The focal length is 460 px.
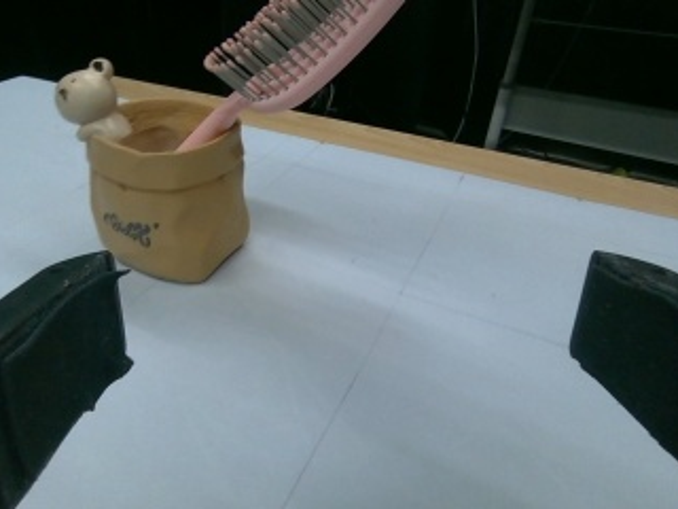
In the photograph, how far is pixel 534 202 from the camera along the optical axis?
1.068 feet

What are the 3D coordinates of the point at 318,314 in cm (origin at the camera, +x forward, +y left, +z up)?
(22.9, 1.0, -3.0)

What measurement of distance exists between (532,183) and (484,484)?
0.903ft

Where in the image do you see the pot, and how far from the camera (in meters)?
(168, 202), 0.212 meters

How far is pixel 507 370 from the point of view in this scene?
0.683 feet

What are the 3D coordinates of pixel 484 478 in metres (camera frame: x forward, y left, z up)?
(0.169, -0.052, -0.081)

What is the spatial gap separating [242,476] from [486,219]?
218mm

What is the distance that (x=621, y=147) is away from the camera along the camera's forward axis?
1.501 meters

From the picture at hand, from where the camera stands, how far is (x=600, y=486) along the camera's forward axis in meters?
0.169

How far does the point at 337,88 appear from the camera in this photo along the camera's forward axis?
75.86 inches

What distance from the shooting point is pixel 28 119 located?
0.408m

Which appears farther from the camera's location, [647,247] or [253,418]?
[647,247]

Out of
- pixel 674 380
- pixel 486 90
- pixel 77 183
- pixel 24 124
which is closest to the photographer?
pixel 674 380

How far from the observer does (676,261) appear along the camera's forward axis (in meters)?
0.278

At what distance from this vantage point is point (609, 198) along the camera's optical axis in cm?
36.9

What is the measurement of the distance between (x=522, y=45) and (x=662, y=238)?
1339 mm

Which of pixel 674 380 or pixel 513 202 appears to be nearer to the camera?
pixel 674 380

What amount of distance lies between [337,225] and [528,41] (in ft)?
4.652
